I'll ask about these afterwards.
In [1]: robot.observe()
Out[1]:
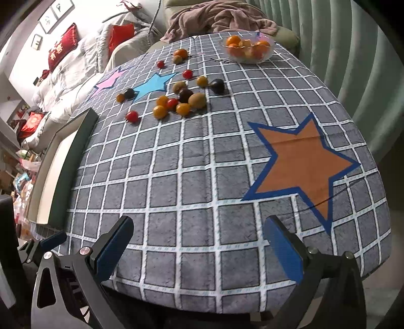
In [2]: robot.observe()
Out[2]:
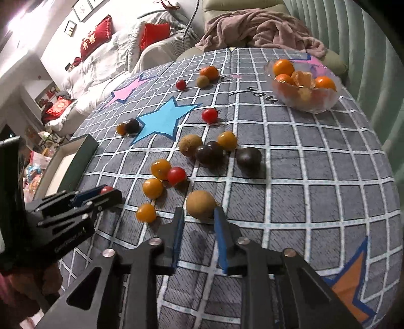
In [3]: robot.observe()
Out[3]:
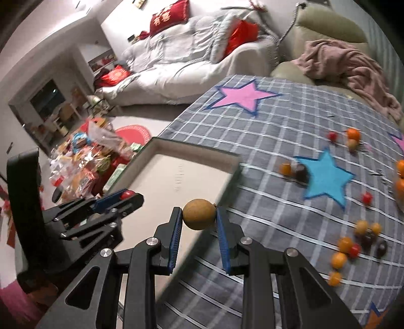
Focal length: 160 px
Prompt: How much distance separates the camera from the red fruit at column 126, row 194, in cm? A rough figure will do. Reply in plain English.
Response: The red fruit at column 126, row 194 sits 18 cm from the camera.

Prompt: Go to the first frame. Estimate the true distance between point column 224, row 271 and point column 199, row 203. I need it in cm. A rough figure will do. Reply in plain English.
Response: Point column 224, row 271 and point column 199, row 203 sit about 7 cm from each other.

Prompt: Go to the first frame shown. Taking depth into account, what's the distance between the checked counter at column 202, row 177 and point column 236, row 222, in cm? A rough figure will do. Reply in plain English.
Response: The real-world distance between the checked counter at column 202, row 177 and point column 236, row 222 is approximately 6 cm.

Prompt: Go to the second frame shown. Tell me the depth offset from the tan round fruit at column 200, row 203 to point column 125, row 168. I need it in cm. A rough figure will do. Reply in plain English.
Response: Point column 125, row 168 is farther from the camera than the tan round fruit at column 200, row 203 by 8 cm.

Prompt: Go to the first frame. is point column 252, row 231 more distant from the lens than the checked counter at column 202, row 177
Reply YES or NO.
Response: NO.

